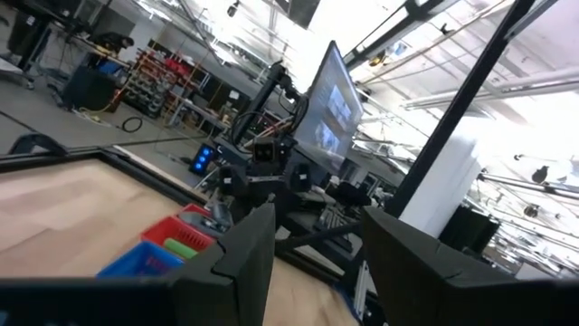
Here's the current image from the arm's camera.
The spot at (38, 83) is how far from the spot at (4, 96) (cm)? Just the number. 75
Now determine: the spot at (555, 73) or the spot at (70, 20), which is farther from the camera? spot at (70, 20)
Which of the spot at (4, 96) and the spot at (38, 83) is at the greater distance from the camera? spot at (38, 83)
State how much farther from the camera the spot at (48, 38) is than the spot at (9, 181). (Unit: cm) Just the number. 257
